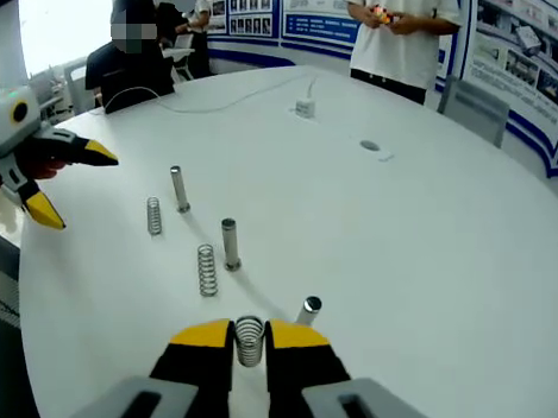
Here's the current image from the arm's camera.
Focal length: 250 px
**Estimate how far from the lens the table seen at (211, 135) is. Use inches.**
About 17.3 in

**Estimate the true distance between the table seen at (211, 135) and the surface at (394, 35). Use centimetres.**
About 87.2 cm

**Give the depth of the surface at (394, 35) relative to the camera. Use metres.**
About 0.744 m

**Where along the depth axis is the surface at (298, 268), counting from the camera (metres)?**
About 0.239 m

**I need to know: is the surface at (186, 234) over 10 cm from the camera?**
Yep

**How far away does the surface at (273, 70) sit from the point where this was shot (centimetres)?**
About 95.9 cm

